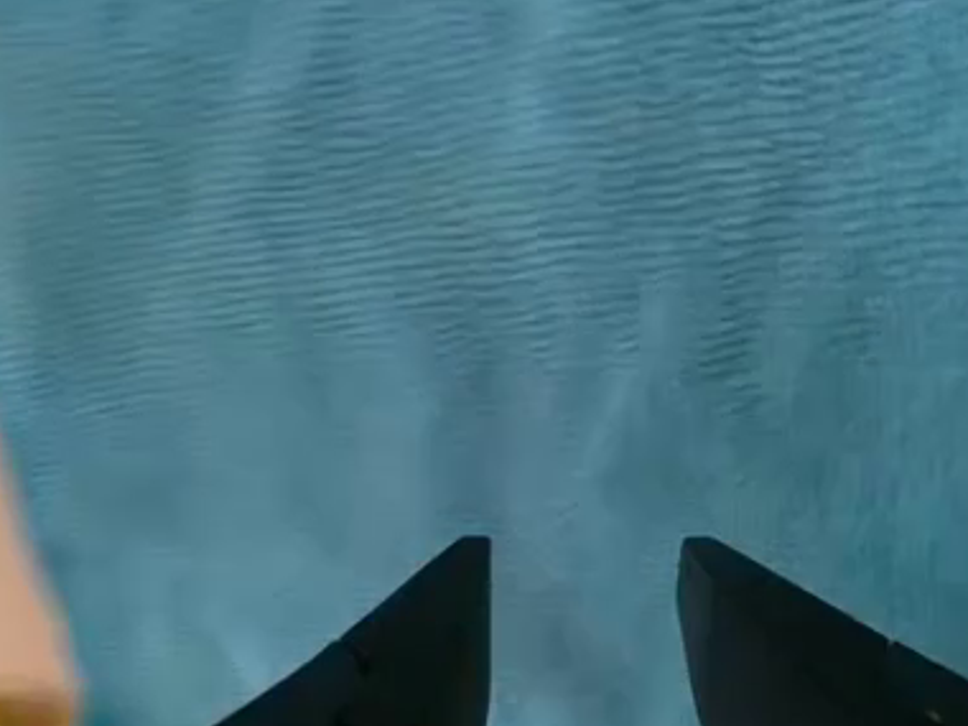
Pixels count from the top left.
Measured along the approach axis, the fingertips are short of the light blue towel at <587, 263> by 0.027m.
